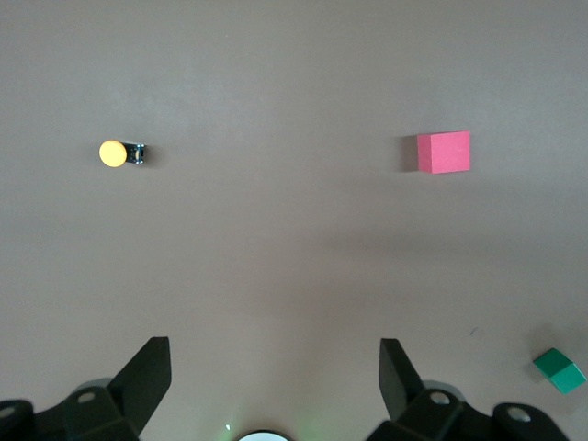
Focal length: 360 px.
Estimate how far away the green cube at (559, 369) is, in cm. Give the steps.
Physical size ≈ 5.2 cm
Edge pixels: (549, 380), (570, 360)
Size in the image = √((570 - 549)² + (380 - 360)²) = 29 px
Distance from the camera = focal length · physical size / size in the image = 360 · 5.2 / 29 = 64.6 cm
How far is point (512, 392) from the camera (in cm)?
71.1
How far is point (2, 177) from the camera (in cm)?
60.1
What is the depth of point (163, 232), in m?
0.626
